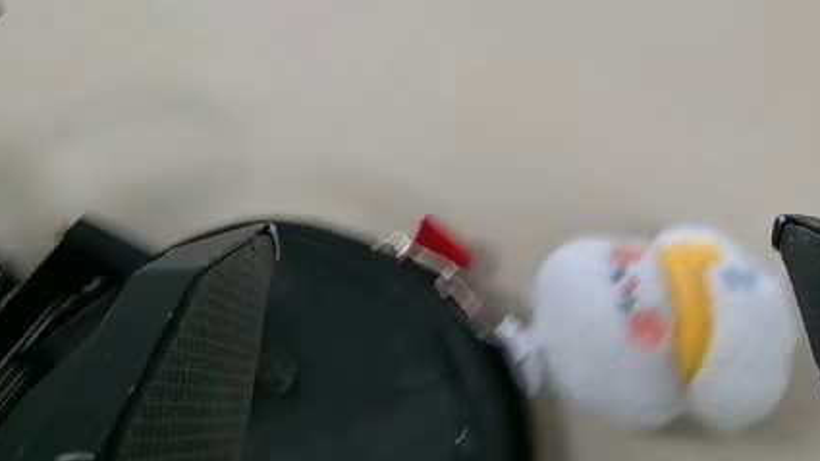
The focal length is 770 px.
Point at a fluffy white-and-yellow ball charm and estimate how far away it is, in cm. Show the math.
Location: (672, 326)
Endpoints: (644, 427), (652, 240)
Size in the image = sqrt((652 - 644)^2 + (427 - 240)^2) = 187 px
Real size ≈ 4.7 cm
Distance = focal length * real size / size in the image = 770 * 4.7 / 187 = 19.4 cm
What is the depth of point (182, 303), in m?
0.074
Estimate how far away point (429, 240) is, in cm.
25.3
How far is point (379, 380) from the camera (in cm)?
22.1
